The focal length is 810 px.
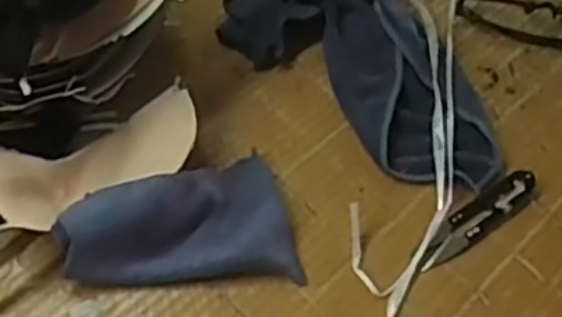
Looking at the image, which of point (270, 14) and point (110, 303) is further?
point (270, 14)

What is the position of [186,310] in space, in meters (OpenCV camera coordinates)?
(-0.058, 0.093, 0.500)

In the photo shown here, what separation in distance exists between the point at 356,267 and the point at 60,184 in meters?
0.201

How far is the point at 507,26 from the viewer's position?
64.5cm

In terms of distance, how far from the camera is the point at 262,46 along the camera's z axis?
1.982 ft

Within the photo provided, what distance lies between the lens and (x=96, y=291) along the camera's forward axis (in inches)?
19.83

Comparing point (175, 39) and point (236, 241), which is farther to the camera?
point (175, 39)

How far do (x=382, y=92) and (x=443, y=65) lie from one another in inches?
2.17

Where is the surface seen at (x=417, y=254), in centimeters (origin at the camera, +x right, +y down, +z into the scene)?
(8.8, 6.2, 52.0)

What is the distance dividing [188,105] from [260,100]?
68 mm

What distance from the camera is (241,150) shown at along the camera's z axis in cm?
56.1

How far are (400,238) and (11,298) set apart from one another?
246mm

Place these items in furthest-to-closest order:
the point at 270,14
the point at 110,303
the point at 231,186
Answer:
1. the point at 270,14
2. the point at 231,186
3. the point at 110,303

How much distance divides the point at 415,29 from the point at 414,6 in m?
0.052

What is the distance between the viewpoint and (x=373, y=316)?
0.499 meters

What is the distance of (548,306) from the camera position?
51.0 cm

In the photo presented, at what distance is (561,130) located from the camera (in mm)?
582

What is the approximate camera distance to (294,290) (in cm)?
51.0

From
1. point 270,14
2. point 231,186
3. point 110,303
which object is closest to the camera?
point 110,303

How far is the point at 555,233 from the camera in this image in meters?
0.539

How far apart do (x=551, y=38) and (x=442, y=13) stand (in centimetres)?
8.8

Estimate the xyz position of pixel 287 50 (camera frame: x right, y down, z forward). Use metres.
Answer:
(0.005, -0.081, 0.605)

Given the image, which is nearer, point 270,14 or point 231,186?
point 231,186
